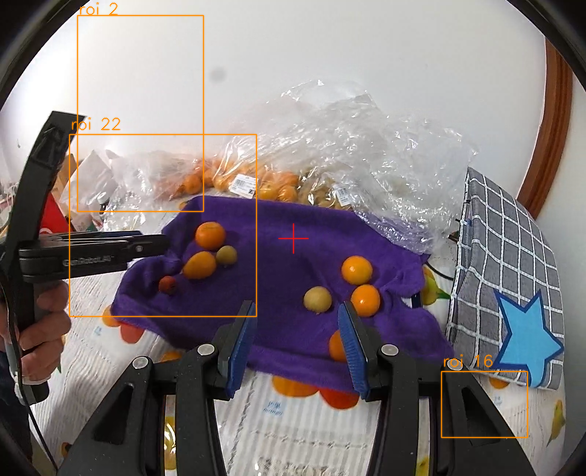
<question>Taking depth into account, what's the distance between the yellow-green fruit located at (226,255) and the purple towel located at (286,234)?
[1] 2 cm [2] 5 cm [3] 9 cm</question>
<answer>3</answer>
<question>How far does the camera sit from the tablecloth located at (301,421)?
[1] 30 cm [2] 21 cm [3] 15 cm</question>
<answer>3</answer>
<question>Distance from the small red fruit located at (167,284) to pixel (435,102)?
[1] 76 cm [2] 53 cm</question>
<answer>2</answer>
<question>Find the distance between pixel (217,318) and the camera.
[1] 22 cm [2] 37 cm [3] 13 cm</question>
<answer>1</answer>
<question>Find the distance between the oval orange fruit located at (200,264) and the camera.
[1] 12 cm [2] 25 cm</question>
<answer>2</answer>
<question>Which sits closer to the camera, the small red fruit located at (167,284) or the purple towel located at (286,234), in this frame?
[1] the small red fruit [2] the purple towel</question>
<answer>1</answer>
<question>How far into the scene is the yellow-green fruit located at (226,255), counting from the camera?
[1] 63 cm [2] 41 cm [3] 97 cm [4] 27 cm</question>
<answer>4</answer>
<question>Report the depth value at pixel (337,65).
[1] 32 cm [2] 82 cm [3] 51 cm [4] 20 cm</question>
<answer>1</answer>
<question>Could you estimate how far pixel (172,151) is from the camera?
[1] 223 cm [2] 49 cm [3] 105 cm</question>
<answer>2</answer>
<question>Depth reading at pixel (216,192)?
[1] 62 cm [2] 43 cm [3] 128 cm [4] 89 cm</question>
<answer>2</answer>
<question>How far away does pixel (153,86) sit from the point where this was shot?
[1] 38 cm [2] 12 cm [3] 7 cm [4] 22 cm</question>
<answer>1</answer>
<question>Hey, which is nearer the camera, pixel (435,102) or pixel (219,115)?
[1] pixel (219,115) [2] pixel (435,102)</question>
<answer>2</answer>
